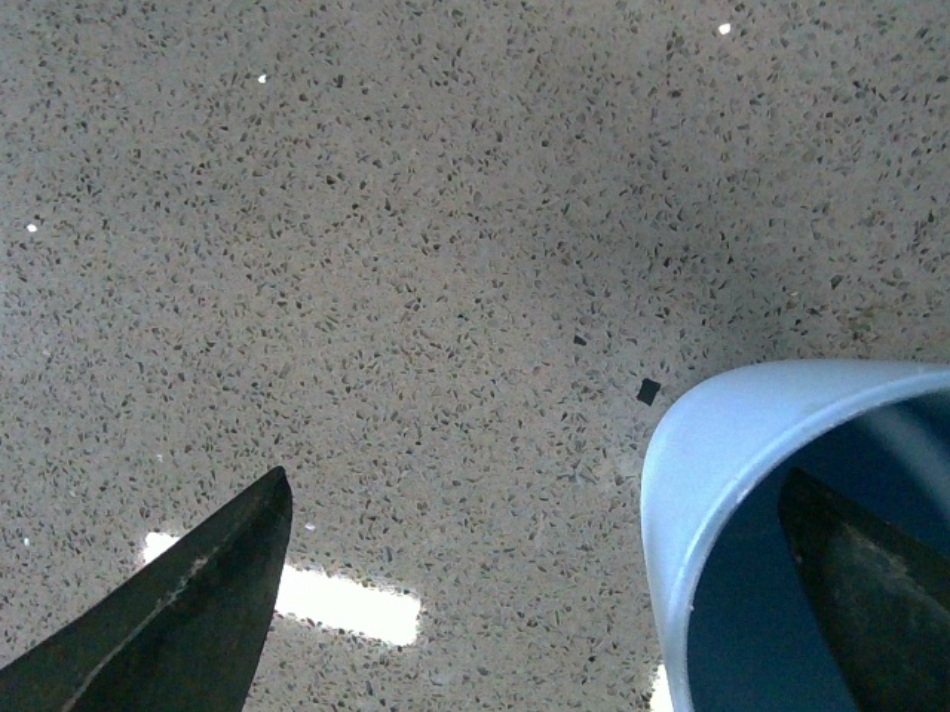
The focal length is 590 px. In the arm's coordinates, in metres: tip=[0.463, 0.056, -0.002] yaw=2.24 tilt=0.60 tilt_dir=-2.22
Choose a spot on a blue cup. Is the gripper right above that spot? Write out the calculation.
Blue cup: at (698, 491)
Where the gripper would land: (542, 449)
Gap right in the image ~ 0.026 m
Gap up in the image ~ 0.002 m
Image right, in the arm's axes = (cos(yaw), sin(yaw)) = (cos(2.24), sin(2.24)) = (-0.620, 0.784)
Image up, in the arm's axes = (-sin(yaw), cos(yaw)) = (-0.784, -0.620)
Move = gap right * image right + gap up * image up = 0.026 * (-0.620, 0.784) + 0.002 * (-0.784, -0.620) = (-0.018, 0.019) m
Target = tip + move = (0.463, 0.056) + (-0.018, 0.019) = (0.445, 0.075) m
Length of the move = sqrt((-0.018)**2 + 0.019**2) = 0.026 m
Lined up (within 0.02 m)? 0.026 >= 0.02, so no
